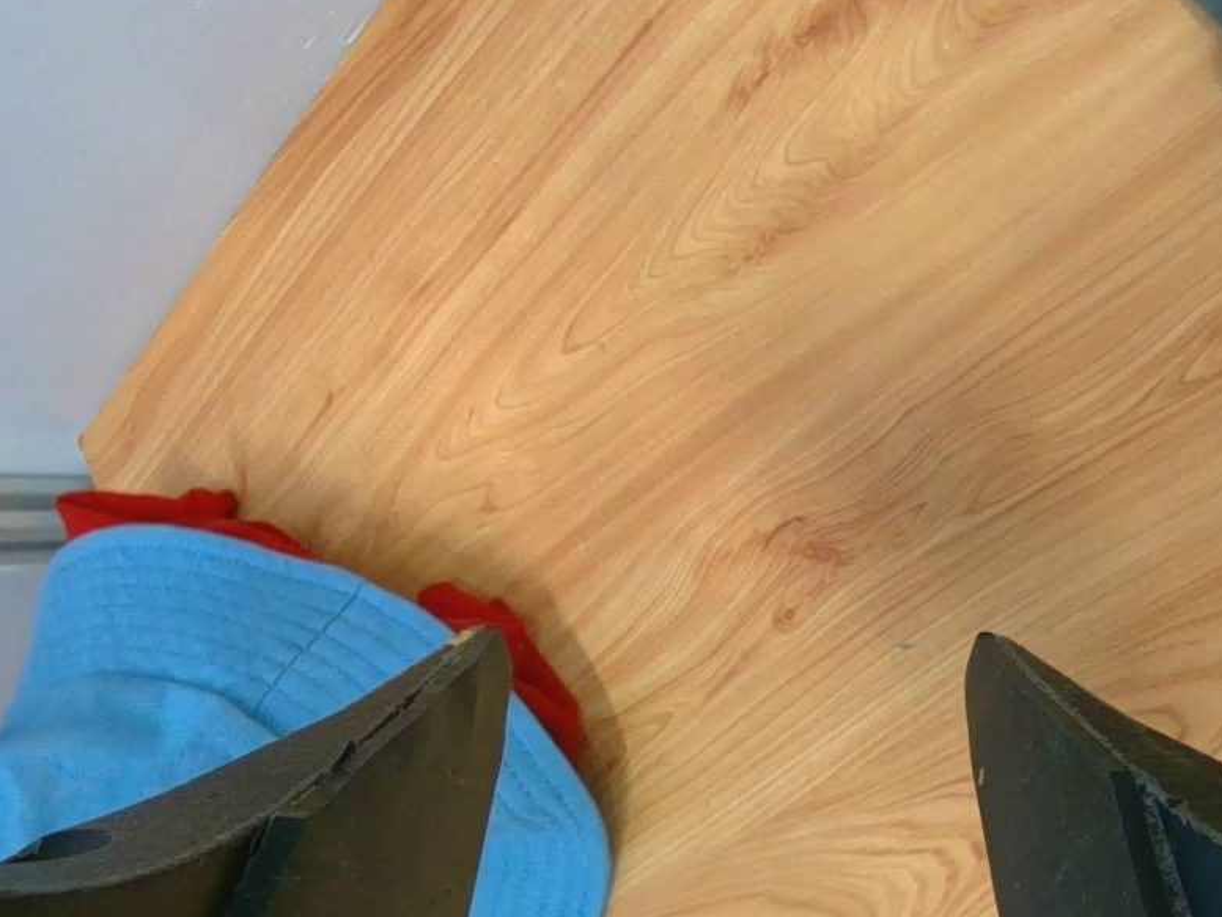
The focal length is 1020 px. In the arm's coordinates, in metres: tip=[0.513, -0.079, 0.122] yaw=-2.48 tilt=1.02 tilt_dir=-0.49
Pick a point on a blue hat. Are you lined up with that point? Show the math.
Blue hat: at (172, 669)
Spot straight below the gripper: (991, 627)
Error right in the picture ≈ -0.219 m
Error up in the picture ≈ -0.019 m
Picture right, in the arm's axes = (cos(yaw), sin(yaw)) = (cos(-2.48), sin(-2.48)) = (-0.789, -0.614)
Picture up, in the arm's axes = (-sin(yaw), cos(yaw)) = (0.614, -0.789)
Move = error right × picture right + error up × picture up = -0.219 × (-0.789, -0.614) + (-0.019) × (0.614, -0.789) = (0.161, 0.149) m
Goal = tip + move = (0.513, -0.079) + (0.161, 0.149) = (0.674, 0.070) m
Length of the move = √(0.161² + 0.149²) = 0.219 m
Lined up (within 0.02 m)? 0.219 ≥ 0.02, so no
